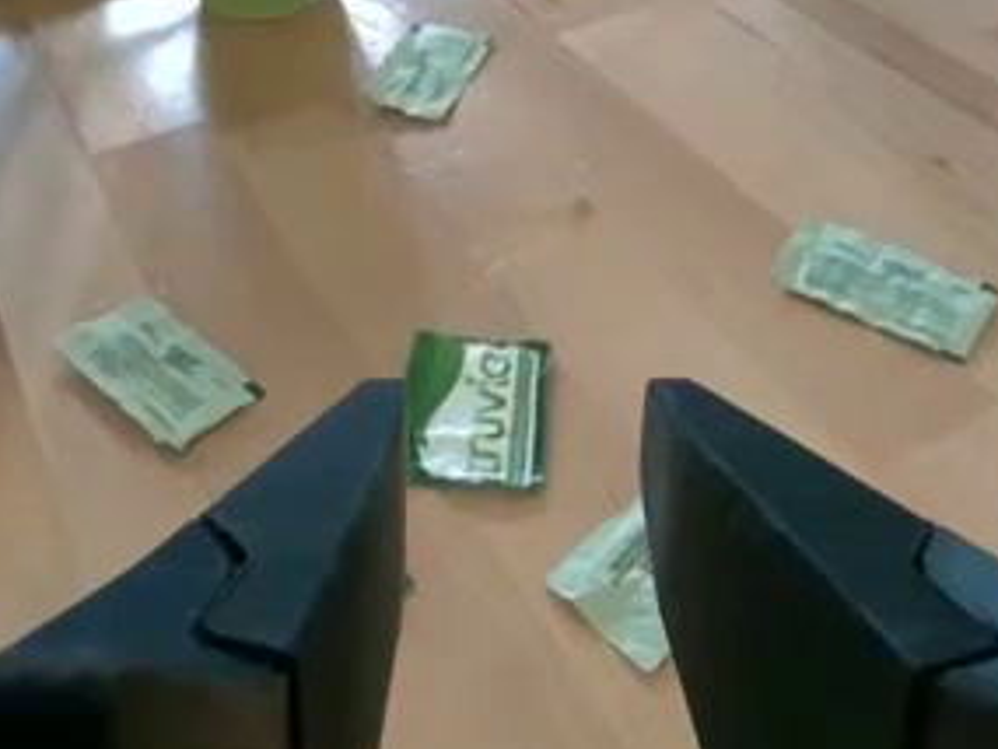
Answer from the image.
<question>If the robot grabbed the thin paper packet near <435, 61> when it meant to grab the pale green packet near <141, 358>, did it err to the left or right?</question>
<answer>right</answer>
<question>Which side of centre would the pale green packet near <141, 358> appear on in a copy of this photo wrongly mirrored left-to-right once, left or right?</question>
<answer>right</answer>
